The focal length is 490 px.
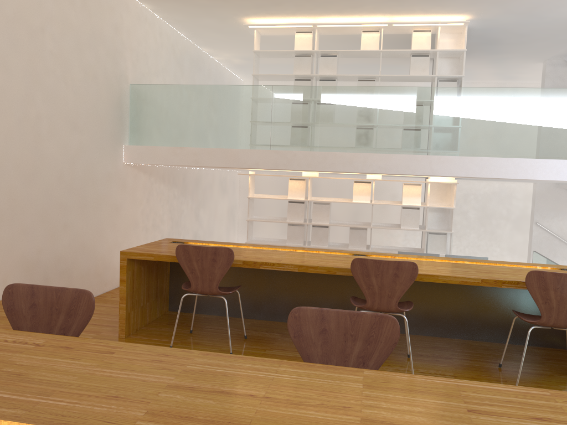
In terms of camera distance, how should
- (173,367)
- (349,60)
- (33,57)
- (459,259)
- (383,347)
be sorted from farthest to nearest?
(349,60) → (33,57) → (459,259) → (383,347) → (173,367)

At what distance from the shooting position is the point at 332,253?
368 cm

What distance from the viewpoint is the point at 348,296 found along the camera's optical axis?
3.79 metres

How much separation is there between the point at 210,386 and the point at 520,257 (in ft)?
34.4

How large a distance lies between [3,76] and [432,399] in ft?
13.9

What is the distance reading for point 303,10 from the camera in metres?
6.32

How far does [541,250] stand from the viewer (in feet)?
27.8

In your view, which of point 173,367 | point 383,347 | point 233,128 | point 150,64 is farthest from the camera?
point 150,64

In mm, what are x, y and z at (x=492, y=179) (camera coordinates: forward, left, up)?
(6758, -2877, 453)

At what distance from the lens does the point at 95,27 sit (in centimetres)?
535

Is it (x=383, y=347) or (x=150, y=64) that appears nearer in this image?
(x=383, y=347)

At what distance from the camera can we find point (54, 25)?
468 centimetres

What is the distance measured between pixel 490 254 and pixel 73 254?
27.9ft

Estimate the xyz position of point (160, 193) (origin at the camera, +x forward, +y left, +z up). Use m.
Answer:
(7.21, 1.81, 0.27)

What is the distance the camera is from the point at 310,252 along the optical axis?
11.9 feet

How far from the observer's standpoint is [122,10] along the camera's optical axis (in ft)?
19.3

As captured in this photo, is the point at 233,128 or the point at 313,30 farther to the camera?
the point at 313,30

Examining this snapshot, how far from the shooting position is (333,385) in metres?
1.31

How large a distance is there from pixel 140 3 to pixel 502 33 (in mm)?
4967

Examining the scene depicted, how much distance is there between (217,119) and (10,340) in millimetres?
4681

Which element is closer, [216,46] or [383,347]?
[383,347]

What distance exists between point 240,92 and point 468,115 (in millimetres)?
2625

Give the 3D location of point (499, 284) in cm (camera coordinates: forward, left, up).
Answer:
(290, -127, -42)
